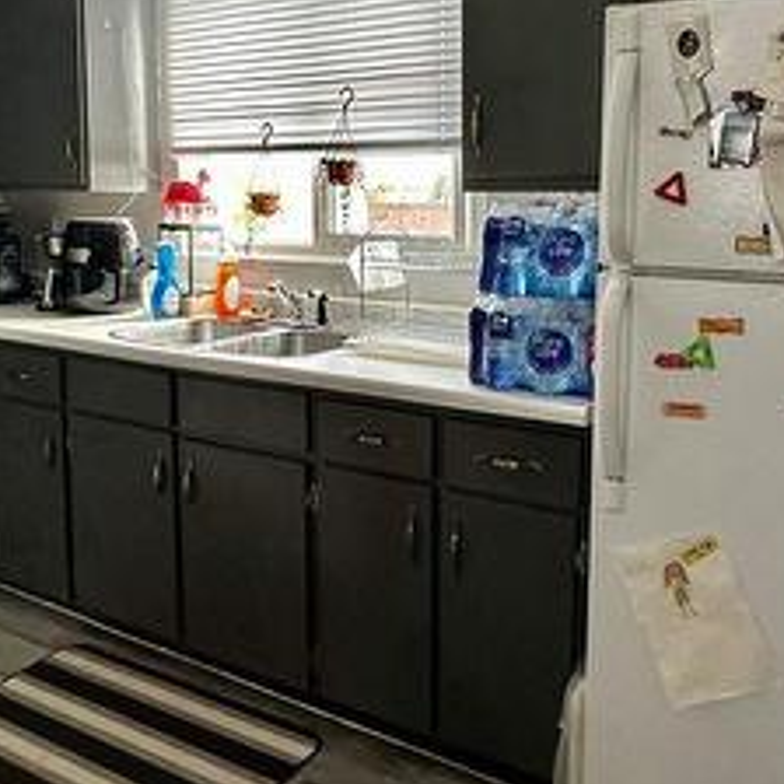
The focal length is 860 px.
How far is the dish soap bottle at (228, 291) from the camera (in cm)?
283.6
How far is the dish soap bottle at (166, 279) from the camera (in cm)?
289.5
